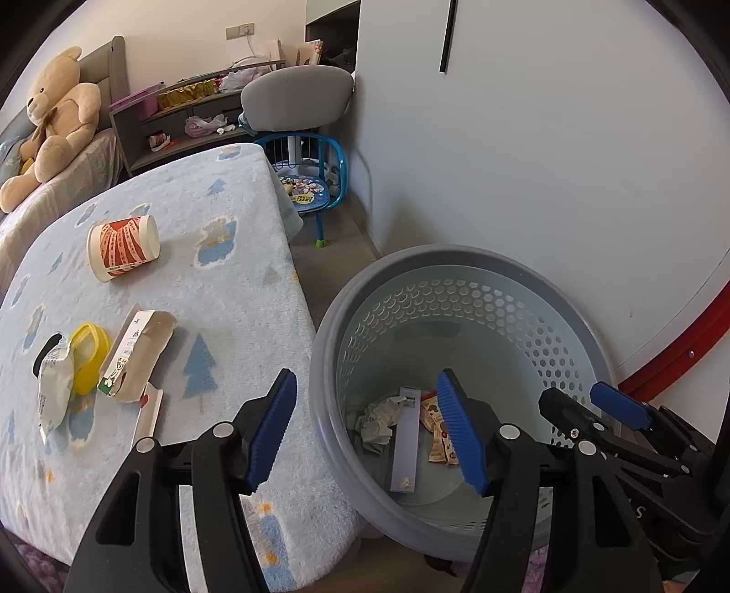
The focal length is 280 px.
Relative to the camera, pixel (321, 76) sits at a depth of 0.602 m.
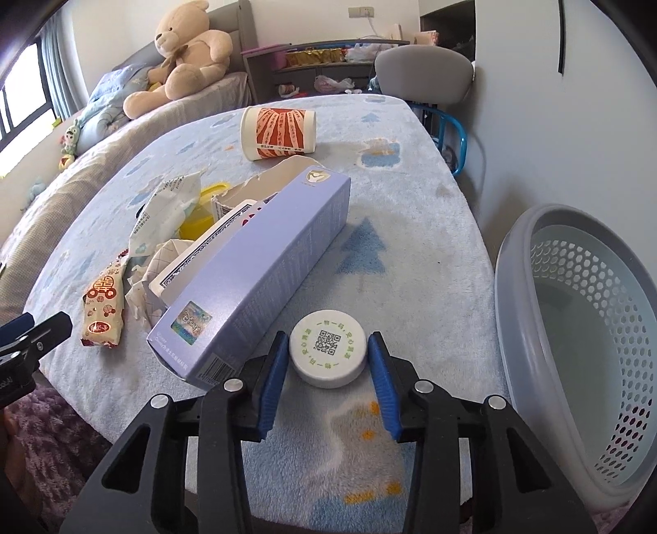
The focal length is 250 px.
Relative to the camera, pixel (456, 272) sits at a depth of 0.150 m.
